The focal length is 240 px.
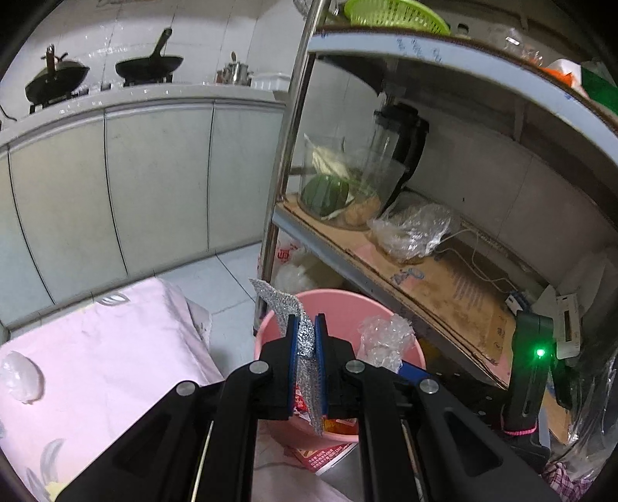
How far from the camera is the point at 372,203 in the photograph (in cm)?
45.6

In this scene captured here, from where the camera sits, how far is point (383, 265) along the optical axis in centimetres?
39.5

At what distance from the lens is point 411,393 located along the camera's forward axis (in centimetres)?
6.7

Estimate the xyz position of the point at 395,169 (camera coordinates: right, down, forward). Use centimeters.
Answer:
(17.8, -18.9, 43.3)

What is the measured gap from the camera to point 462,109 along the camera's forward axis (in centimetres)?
45.6

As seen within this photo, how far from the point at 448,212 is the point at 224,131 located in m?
0.799

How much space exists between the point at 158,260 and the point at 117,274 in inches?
8.00

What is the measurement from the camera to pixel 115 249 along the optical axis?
0.694m

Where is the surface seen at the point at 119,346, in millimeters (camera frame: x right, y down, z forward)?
(-221, 98, 202)

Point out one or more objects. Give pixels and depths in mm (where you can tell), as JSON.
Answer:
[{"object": "flat silver mesh scouring cloth", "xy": [305, 340]}, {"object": "metal shelf rack", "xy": [286, 174], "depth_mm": 498}, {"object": "pink bucket", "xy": [384, 312]}, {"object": "glass bowl", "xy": [336, 185]}, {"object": "pink floral cloth", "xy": [97, 348]}, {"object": "small clear plastic wad", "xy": [21, 379]}]

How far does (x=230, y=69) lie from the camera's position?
80.6cm

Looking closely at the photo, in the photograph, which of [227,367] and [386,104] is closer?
[386,104]

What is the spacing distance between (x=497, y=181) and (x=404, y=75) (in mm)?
396

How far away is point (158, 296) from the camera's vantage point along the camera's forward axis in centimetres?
26.9

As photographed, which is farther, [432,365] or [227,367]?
[227,367]

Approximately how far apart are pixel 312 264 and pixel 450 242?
37.2cm

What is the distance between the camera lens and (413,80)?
1.612 ft

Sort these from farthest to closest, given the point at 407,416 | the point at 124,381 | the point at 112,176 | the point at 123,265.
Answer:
the point at 123,265
the point at 112,176
the point at 124,381
the point at 407,416
